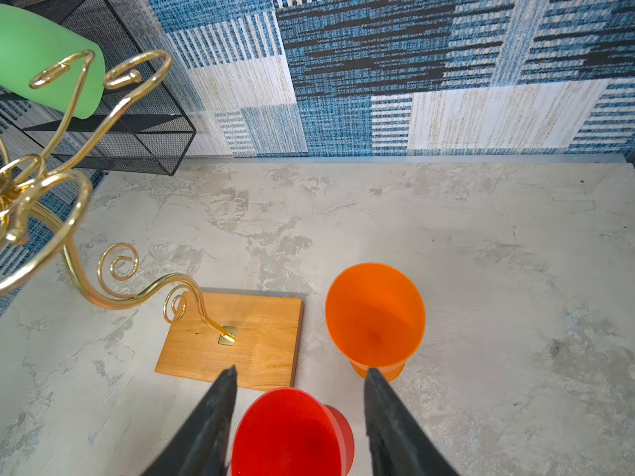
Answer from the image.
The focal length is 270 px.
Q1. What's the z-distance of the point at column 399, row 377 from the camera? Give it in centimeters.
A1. Roughly 34.9 cm

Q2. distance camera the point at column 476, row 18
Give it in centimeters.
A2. Roughly 37.2 cm

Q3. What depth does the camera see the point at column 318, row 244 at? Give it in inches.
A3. Roughly 18.5 in

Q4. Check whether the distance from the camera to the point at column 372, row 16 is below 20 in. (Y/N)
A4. Y

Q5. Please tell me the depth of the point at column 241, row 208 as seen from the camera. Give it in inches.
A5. Roughly 21.6 in

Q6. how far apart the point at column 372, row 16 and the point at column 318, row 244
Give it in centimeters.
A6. Roughly 33.0 cm

